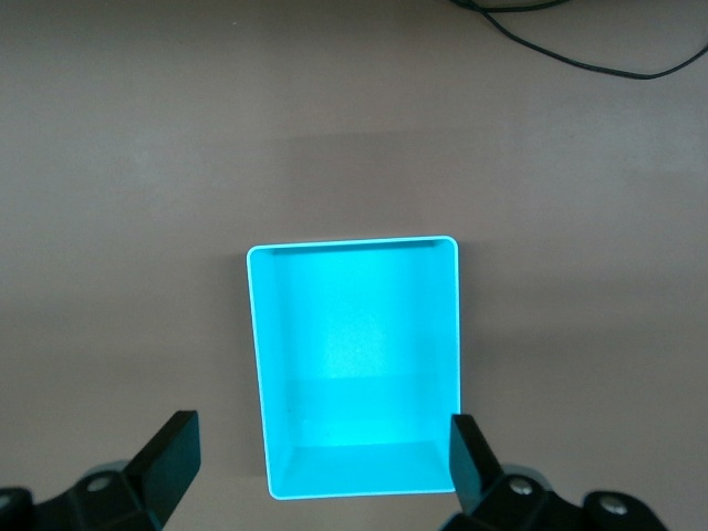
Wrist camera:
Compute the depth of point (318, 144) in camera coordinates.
55.7 cm
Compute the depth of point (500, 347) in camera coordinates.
58.9 cm
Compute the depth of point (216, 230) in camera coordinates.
57.3 cm
